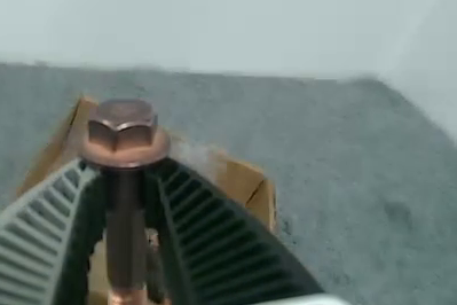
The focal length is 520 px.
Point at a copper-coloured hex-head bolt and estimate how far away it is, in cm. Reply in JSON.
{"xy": [124, 139], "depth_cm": 11.6}
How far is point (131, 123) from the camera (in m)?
0.116
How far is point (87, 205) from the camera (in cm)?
10.6
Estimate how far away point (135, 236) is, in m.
0.124
